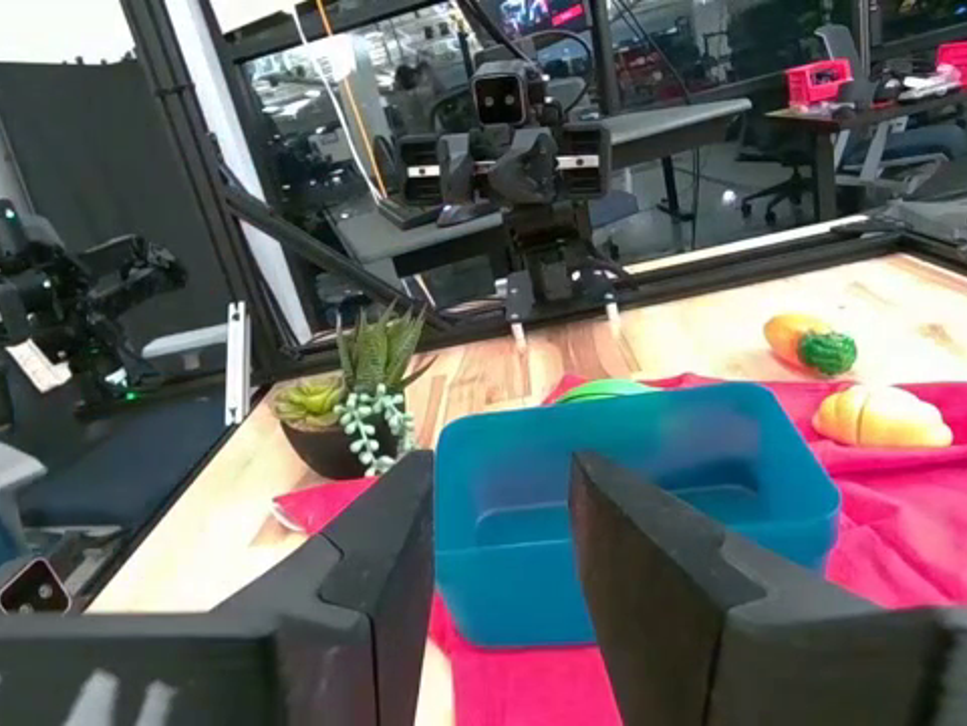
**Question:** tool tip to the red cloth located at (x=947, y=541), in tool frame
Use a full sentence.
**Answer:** The displacement from the fingertips to the red cloth in the end-effector frame is 8.9 in right, 5.2 in down and 6.4 in forward.

